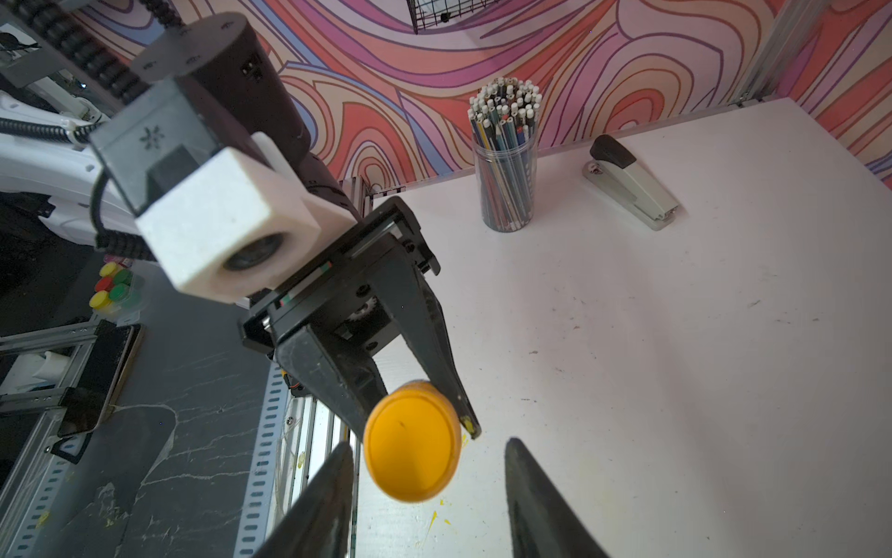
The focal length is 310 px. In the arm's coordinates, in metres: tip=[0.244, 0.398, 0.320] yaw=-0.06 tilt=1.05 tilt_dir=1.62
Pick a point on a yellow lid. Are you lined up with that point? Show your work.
Yellow lid: pixel (413, 431)
Where the gripper would land if lowered straight down: (438, 459)
Gap right in the image ≈ -0.008 m
Gap up in the image ≈ 0.008 m
Image right, in the arm's axes = (cos(yaw), sin(yaw)) = (cos(-0.06), sin(-0.06)) = (0.998, -0.060)
Image up, in the arm's axes = (-sin(yaw), cos(yaw)) = (0.060, 0.998)
Move = gap right × image right + gap up × image up = -0.008 × (0.998, -0.060) + 0.008 × (0.060, 0.998) = (-0.008, 0.008) m
New position = tip + move = (0.244, 0.398) + (-0.008, 0.008) = (0.236, 0.406) m
Distance to move = √((-0.008)² + 0.008²) = 0.011 m
Lined up (within 0.02 m)? 0.011 < 0.02, so yes
